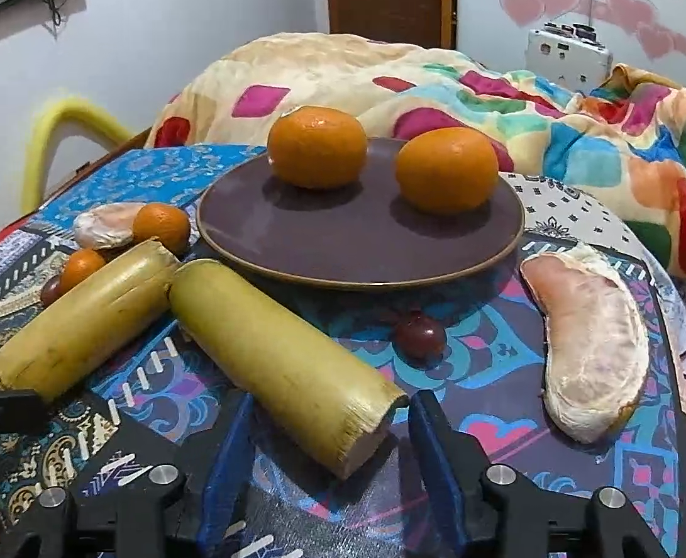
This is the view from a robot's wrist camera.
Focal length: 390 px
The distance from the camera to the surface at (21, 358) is 11.9 centimeters.
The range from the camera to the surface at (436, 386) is 14.5 centimeters.
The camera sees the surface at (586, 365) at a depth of 13.1 centimeters.
